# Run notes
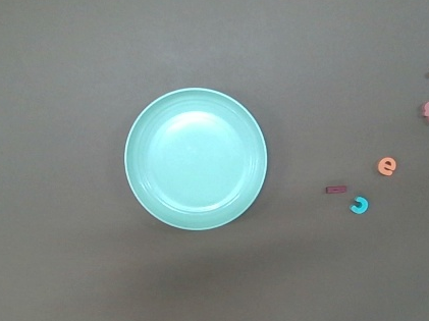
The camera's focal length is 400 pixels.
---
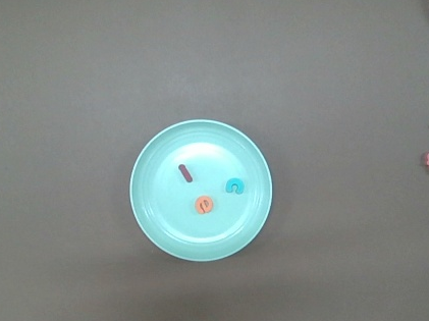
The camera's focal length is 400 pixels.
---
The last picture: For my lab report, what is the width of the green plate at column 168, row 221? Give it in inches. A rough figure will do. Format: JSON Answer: {"value_in": 8}
